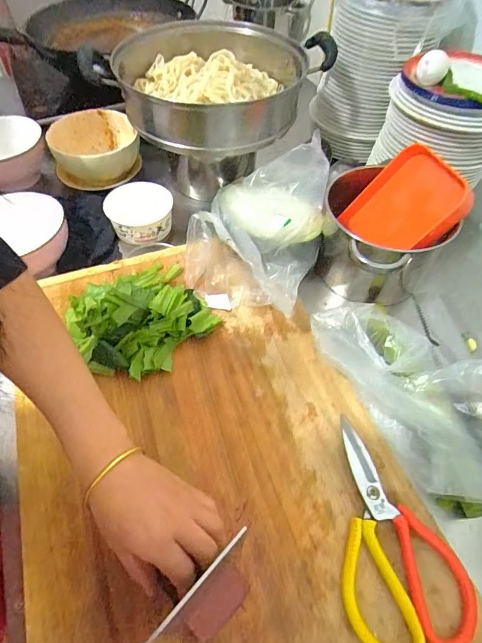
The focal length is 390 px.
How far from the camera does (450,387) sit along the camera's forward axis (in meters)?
0.402

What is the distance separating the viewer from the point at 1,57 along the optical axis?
745 mm

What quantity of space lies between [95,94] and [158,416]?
2.171 ft

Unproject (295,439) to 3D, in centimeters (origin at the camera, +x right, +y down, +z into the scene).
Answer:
(6.0, 13.1, 42.8)

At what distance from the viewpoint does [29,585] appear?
1.140ft

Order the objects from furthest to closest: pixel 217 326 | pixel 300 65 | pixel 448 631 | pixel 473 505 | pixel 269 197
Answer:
pixel 300 65
pixel 269 197
pixel 217 326
pixel 473 505
pixel 448 631

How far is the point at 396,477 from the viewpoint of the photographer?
40.3 cm

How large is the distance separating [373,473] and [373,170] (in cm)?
41.2

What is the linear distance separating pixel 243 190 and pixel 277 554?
472mm

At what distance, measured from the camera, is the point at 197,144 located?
55.2 cm

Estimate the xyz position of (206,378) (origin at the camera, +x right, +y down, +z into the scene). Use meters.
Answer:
(-0.042, 0.070, 0.471)

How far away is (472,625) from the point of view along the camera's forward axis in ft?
1.061

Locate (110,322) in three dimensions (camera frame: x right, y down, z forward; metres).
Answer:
(-0.158, 0.001, 0.469)

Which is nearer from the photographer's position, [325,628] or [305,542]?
[325,628]

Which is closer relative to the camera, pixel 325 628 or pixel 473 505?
pixel 325 628

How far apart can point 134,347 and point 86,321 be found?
6.5cm

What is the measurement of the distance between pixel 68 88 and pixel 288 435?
785mm

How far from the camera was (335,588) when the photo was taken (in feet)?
1.144

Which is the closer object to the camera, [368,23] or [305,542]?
[305,542]

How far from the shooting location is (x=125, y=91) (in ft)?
1.737

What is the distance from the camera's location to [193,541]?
0.291m

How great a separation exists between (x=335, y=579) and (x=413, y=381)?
20.6cm

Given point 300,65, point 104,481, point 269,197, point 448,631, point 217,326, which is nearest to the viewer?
point 104,481
